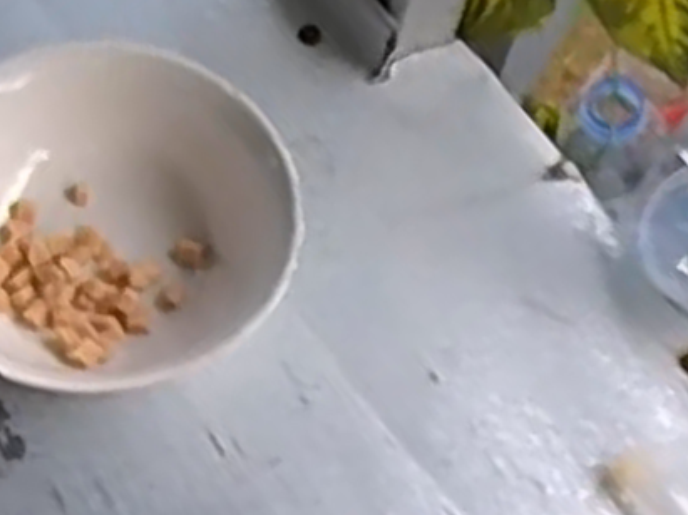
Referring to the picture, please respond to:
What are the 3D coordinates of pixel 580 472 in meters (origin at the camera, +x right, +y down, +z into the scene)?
(0.090, 0.083, 0.521)

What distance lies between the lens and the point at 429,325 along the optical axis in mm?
549

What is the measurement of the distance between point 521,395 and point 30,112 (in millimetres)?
230

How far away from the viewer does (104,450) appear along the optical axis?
0.50m

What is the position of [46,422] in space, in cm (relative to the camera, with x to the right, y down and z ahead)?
(-11.6, 6.5, 50.2)

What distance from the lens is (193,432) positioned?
0.50 m

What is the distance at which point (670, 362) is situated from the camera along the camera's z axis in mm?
556

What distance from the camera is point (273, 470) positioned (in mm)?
508

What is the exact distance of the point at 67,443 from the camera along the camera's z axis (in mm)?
497

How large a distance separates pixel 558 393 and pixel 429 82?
0.16m

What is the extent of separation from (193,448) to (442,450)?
97 millimetres

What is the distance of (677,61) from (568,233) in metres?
0.11

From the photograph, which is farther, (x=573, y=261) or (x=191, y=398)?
(x=573, y=261)

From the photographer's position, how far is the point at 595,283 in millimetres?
572

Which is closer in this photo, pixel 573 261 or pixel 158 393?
pixel 158 393

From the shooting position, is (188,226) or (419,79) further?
(419,79)

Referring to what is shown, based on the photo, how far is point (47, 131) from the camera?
0.53 m

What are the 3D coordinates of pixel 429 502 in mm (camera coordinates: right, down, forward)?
(32, 93, 506)

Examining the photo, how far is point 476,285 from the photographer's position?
564mm
